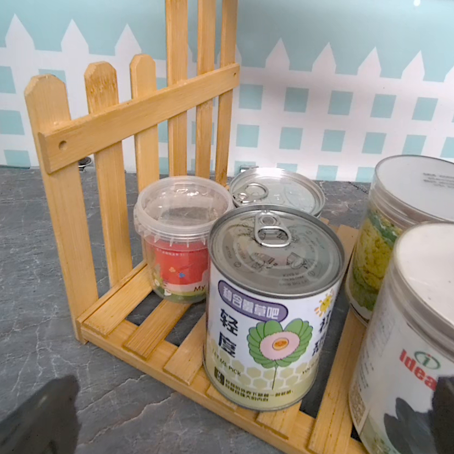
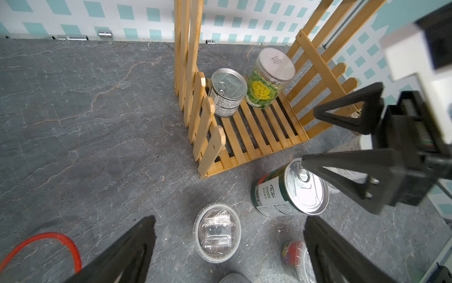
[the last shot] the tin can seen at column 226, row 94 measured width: 2.7 inches
